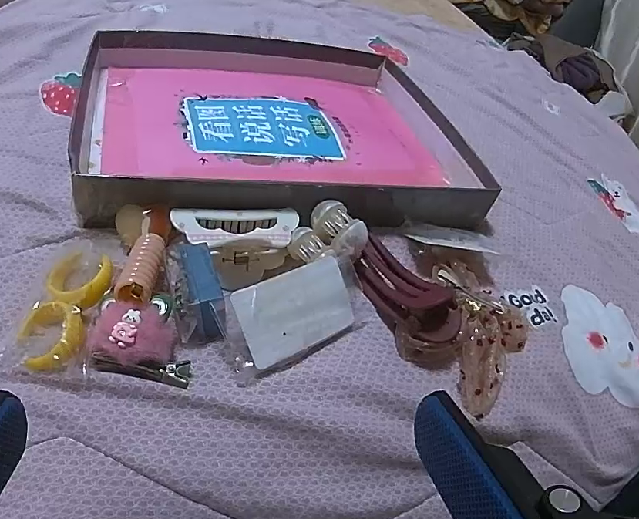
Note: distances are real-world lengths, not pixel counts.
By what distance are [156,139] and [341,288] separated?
0.180 meters

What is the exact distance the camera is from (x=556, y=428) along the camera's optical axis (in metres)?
0.272

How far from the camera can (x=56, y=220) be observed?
0.252 metres

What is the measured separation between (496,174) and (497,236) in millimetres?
98

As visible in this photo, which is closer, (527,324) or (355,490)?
(355,490)

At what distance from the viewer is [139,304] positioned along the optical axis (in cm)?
20.7

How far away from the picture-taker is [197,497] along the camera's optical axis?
18.4 centimetres

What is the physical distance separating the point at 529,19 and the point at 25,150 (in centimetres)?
203.9

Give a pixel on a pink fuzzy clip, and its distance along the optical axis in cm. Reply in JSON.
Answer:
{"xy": [133, 336], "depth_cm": 19.8}

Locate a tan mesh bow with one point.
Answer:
(488, 352)

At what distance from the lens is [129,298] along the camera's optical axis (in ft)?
0.679

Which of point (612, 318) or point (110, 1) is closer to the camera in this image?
point (612, 318)

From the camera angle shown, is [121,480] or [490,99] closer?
[121,480]

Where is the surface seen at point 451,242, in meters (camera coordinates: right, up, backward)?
(0.099, 0.013, -0.345)

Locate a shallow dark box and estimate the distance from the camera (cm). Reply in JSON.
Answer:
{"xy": [442, 205], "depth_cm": 33.7}

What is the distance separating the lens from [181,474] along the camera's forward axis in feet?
0.604

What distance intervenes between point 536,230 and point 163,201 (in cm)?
32.1

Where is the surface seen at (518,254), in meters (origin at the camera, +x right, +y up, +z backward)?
(0.165, 0.004, -0.368)

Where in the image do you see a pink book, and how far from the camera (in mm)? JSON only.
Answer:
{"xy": [264, 136], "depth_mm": 367}

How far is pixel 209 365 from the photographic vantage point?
0.225m

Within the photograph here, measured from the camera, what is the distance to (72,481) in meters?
0.167

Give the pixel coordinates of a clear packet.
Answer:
(291, 313)
